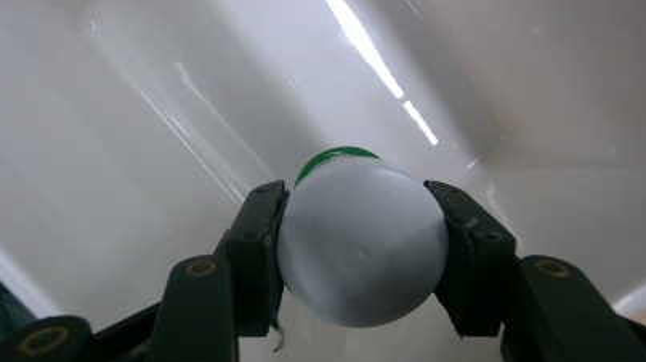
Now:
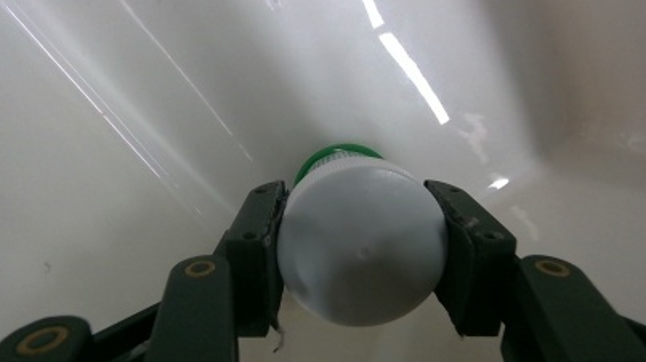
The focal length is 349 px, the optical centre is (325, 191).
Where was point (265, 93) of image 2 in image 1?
[294, 133]
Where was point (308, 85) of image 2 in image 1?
[321, 125]
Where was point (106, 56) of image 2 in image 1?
[199, 121]
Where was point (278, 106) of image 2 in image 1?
[303, 140]
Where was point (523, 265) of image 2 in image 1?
on the gripper
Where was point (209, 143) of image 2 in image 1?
[260, 168]
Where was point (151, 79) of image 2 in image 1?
[225, 131]
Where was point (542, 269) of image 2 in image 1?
on the gripper
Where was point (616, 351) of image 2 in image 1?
on the gripper
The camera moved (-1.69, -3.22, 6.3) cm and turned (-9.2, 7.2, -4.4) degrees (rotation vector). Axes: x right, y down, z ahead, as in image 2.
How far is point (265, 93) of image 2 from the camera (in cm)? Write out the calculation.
In image 1: (294, 133)
Lens distortion: small
Corrected for the turn = (294, 133) rotated by (9.2, -7.2, 4.4) degrees = (254, 67)
Disparity in y = 67 - 93 = -26 px
Pixels from centre = 67 - 191 = -124 px
Depth = (focal length * move down - pixels from centre * move ahead) / disparity = (349 * (-3.22) - (-124) * 6.3) / (-26) = (-1123.78 - (-781.2)) / (-26) = -342.58 / (-26) = 13.2 cm
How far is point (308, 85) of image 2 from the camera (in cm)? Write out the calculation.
In image 1: (321, 125)
Lens distortion: small
Corrected for the turn = (321, 125) rotated by (9.2, -7.2, 4.4) degrees = (283, 62)
Disparity in x = 283 - 308 = -25 px
Pixels from centre = 283 - 325 = -42 px
Depth = (focal length * move right - pixels from centre * move ahead) / disparity = (349 * (-1.69) - (-42) * 6.3) / (-25) = (-589.81 - (-264.6)) / (-25) = -325.21 / (-25) = 13.0 cm
